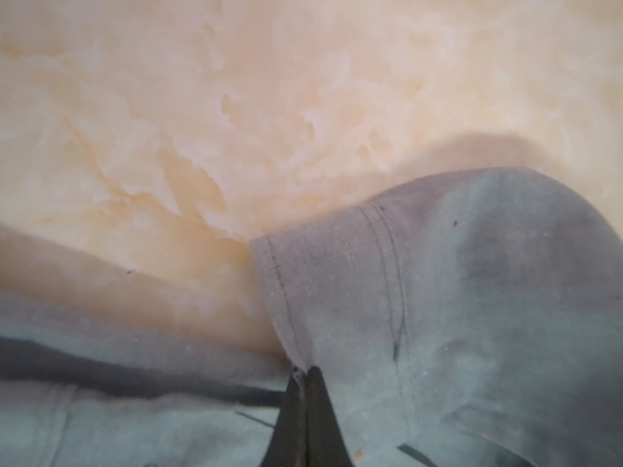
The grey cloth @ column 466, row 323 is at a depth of 119 millimeters.
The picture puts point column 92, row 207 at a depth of 92 millimeters.
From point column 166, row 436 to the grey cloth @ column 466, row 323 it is 129 millimeters.
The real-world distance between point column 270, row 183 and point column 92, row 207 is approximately 64 millimeters.
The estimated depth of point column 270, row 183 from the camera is 104 millimeters.
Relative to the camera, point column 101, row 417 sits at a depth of 88 millimeters.
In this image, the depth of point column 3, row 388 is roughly 81 millimeters.
